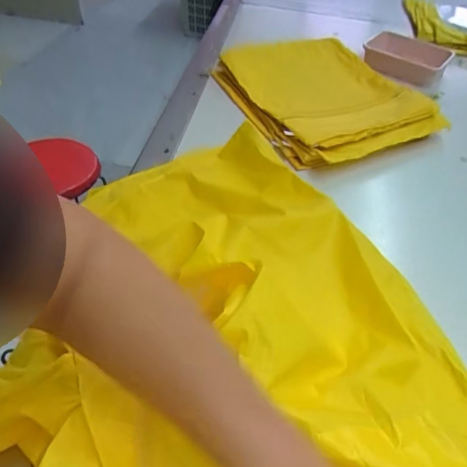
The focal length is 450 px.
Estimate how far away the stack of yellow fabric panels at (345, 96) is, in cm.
82.7
